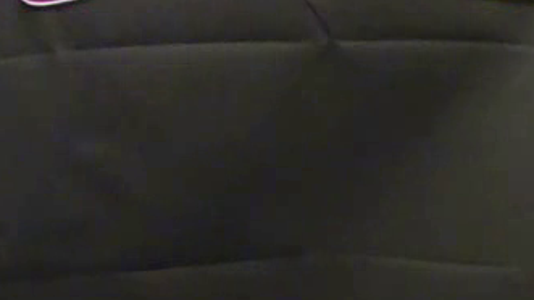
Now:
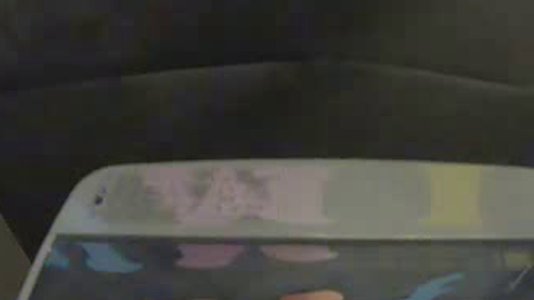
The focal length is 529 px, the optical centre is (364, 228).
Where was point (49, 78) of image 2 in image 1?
[43, 269]
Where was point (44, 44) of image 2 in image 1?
[35, 237]
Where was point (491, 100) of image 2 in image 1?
[478, 278]
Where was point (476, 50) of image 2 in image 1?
[462, 234]
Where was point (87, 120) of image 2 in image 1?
out of view
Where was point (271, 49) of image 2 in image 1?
[261, 247]
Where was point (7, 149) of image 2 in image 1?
out of view
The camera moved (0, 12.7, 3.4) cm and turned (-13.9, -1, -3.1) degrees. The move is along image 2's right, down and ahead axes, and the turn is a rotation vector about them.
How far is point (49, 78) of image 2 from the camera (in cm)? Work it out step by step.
In image 1: (43, 269)
Lens distortion: too large to triangulate
Estimated depth ≈ 64.0 cm
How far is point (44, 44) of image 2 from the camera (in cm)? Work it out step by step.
In image 1: (35, 237)
Lens distortion: too large to triangulate
Estimated depth ≈ 59.9 cm
